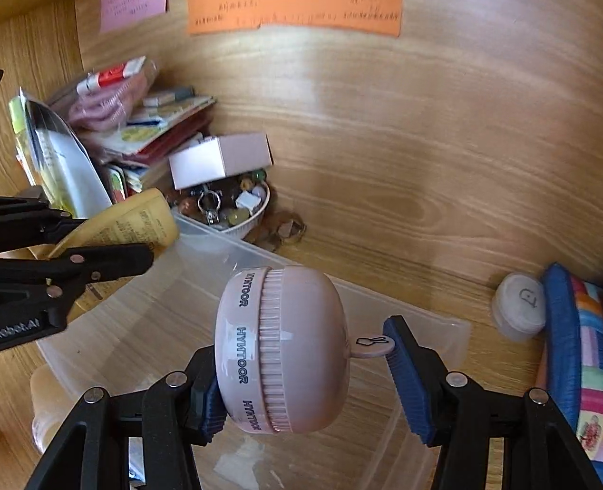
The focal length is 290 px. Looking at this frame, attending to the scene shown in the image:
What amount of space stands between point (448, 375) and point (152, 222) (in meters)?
0.16

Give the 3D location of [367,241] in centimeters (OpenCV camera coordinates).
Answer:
(6.8, -0.3, 30.1)

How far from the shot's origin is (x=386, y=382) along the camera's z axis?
0.20 m

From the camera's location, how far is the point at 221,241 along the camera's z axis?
214 millimetres

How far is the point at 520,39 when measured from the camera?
0.400ft

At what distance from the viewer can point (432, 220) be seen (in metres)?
0.25

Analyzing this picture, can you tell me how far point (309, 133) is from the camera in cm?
25.6

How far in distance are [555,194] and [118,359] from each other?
40.4 cm

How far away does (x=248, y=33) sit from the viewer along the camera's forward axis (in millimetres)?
211

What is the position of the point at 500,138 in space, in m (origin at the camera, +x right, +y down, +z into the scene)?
(0.153, -0.084, 0.179)

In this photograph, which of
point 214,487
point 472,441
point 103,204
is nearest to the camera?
point 472,441

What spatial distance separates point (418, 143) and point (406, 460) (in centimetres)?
24.3

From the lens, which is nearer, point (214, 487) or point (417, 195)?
point (214, 487)

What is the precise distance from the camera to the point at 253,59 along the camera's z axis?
228 mm

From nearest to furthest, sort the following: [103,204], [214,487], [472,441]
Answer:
[472,441], [214,487], [103,204]

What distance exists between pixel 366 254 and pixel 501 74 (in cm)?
21.5

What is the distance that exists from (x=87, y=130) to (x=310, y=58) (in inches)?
9.44

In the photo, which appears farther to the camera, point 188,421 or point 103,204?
point 103,204

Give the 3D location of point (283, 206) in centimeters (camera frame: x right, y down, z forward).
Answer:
(-2.0, -4.3, 32.1)

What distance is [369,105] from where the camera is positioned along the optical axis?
215 millimetres

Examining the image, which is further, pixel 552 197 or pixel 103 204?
pixel 103 204

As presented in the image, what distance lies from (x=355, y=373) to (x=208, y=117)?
0.935 feet

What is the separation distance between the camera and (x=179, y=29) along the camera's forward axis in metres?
0.23
